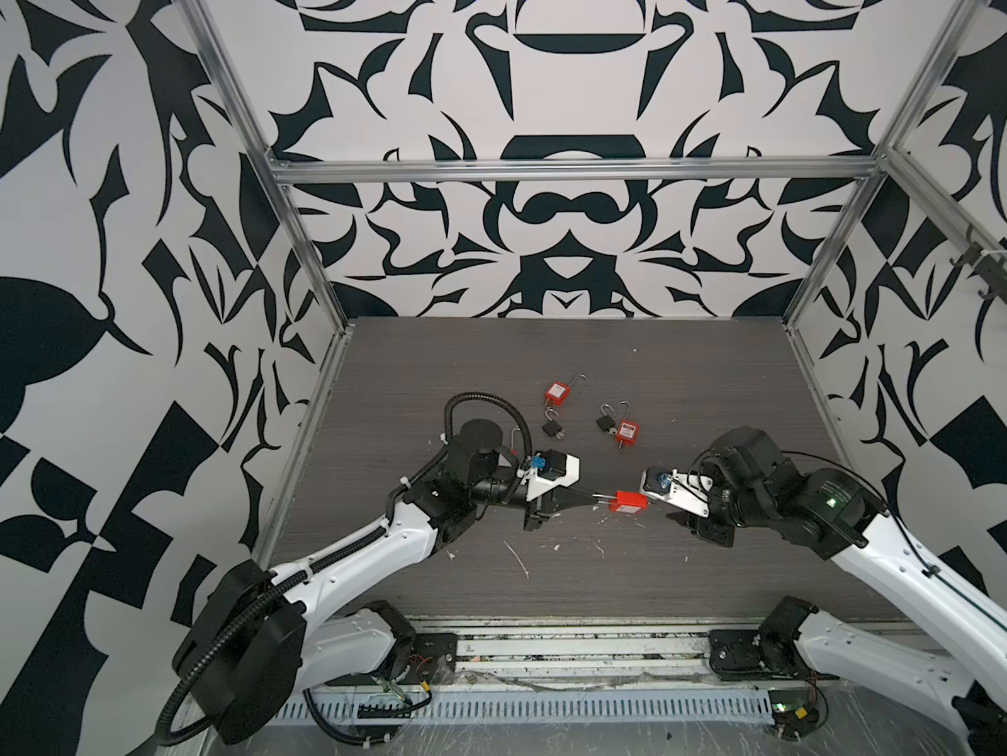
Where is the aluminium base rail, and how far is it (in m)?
(563, 650), 0.776 m
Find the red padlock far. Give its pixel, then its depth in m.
(557, 392), 1.081 m
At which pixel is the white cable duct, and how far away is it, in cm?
(581, 705), 71.8 cm
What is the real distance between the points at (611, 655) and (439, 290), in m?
0.885
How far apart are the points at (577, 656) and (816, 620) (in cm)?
36.0
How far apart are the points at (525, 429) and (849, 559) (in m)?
0.366
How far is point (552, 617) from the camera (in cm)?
80.2
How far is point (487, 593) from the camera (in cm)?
82.6
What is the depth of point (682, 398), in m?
1.092
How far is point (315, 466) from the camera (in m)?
1.016
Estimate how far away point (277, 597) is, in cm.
42.3
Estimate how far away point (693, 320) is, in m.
1.270
